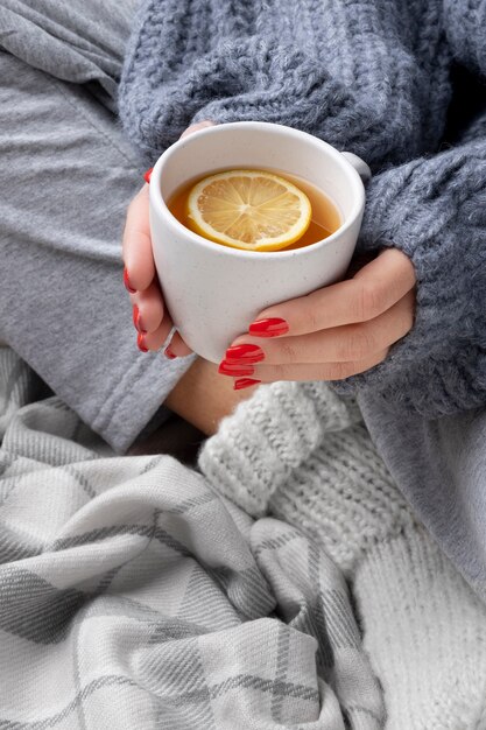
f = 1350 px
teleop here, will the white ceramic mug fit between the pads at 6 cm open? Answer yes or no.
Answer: No.
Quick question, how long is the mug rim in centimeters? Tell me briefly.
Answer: 9.3 cm end to end.
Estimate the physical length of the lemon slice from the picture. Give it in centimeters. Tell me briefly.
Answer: Around 5.5 cm long.
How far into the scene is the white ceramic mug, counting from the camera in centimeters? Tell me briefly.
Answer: The camera is 56.7 cm from the white ceramic mug.
